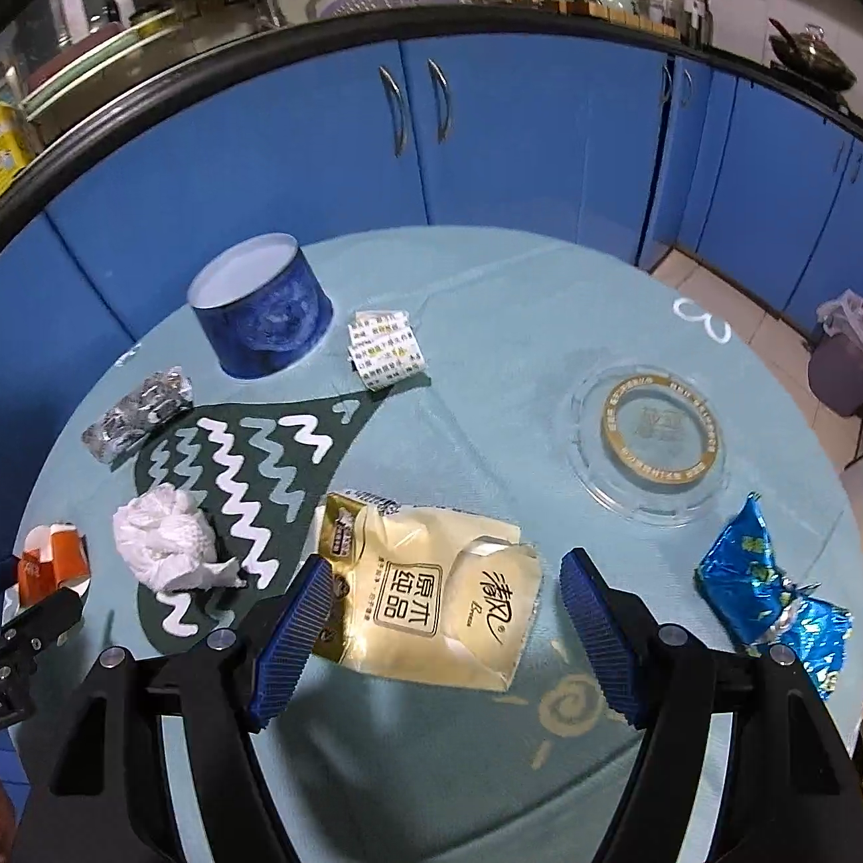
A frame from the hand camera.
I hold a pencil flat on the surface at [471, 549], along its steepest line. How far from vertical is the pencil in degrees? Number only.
68
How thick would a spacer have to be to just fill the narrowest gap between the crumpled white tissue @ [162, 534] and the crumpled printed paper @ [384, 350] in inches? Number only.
3.6
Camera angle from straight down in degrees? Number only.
35
